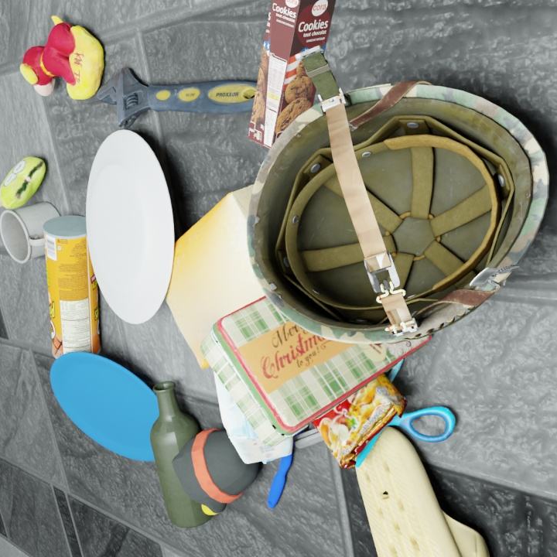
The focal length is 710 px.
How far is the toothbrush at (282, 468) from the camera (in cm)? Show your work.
Opposite edges: (294, 436), (270, 508)
Real span parallel to the image plane ≈ 9.5 cm
Span in the image = √((294 - 270)² + (508 - 436)²) = 76 px
Distance = focal length · real span / span in the image = 710 · 9.5 / 76 = 88.8 cm
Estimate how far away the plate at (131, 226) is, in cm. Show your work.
Opposite edges: (129, 130), (129, 323)
Real span parallel to the image plane ≈ 24.2 cm
Span in the image = 323 - 130 = 193 px
Distance = focal length · real span / span in the image = 710 · 24.2 / 193 = 89.0 cm
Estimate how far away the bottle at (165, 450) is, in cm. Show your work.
Opposite edges: (166, 381), (190, 528)
Real span parallel to the image plane ≈ 21.0 cm
Span in the image = √((190 - 166)² + (528 - 381)²) = 149 px
Distance = focal length · real span / span in the image = 710 · 21.0 / 149 = 100.1 cm
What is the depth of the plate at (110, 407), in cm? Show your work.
Opposite edges: (51, 365), (150, 431)
Real span parallel to the image plane ≈ 18.4 cm
Span in the image = √((150 - 51)² + (431 - 365)²) = 119 px
Distance = focal length · real span / span in the image = 710 · 18.4 / 119 = 109.8 cm
